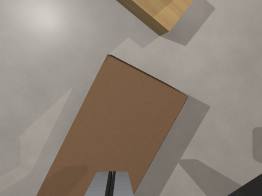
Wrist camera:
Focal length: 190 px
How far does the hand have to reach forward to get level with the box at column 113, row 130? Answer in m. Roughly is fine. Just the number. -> 0.05
